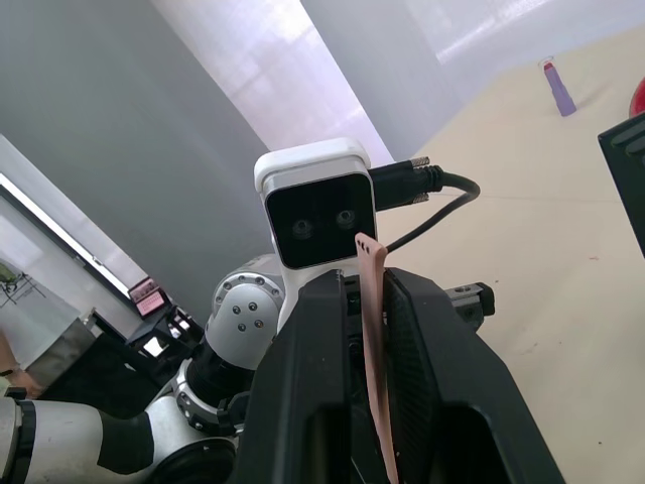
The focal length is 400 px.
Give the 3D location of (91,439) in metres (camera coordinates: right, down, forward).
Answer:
(-0.145, 0.125, 0.246)

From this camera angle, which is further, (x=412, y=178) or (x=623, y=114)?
(x=623, y=114)

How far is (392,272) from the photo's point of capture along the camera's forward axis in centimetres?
8.7

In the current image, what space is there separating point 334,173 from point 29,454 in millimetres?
238

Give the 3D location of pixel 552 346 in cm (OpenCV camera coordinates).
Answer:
(16.2, 7.3, 27.2)

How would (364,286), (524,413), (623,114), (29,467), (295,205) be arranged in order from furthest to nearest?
(623,114) > (29,467) > (295,205) > (364,286) > (524,413)

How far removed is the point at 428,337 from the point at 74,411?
0.919 ft

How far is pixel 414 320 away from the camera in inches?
2.72

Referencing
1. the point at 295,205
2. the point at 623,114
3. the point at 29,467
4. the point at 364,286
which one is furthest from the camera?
the point at 623,114

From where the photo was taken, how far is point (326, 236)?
0.155 m

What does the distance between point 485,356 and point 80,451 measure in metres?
0.270

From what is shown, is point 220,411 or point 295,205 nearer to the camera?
point 295,205

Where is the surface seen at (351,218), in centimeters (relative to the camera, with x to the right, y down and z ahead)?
(1.2, -0.9, 15.3)

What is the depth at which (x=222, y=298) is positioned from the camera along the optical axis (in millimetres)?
251

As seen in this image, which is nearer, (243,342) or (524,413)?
(524,413)

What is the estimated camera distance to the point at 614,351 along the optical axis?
0.245m

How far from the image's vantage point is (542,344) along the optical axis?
10.96 inches

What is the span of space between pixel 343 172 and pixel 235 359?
0.538 feet

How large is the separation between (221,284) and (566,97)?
48.6 cm

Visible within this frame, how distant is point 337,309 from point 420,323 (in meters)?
0.015

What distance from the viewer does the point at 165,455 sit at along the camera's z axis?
0.266 metres

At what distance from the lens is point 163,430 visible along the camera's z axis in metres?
0.274

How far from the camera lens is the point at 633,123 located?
0.449 ft
